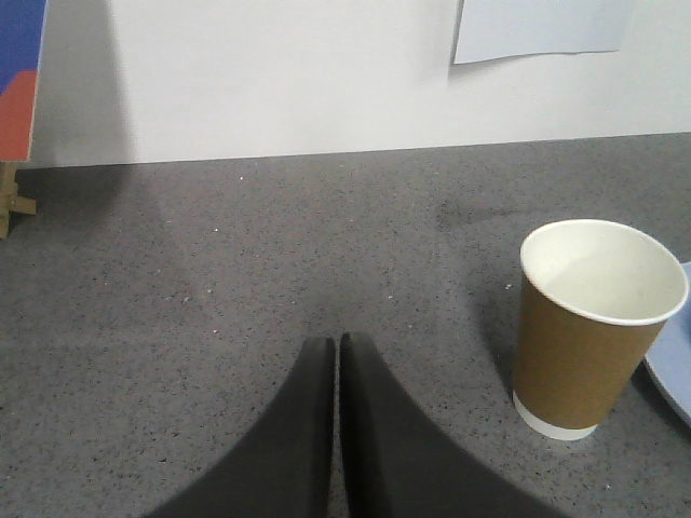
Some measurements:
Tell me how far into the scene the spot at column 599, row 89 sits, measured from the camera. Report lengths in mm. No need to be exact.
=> 649 millimetres
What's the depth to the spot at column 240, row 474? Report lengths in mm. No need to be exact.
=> 68 millimetres
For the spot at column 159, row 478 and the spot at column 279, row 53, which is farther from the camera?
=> the spot at column 279, row 53
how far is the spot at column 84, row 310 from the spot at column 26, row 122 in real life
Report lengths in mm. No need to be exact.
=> 166 millimetres
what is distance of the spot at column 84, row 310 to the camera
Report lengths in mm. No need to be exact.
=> 477 millimetres
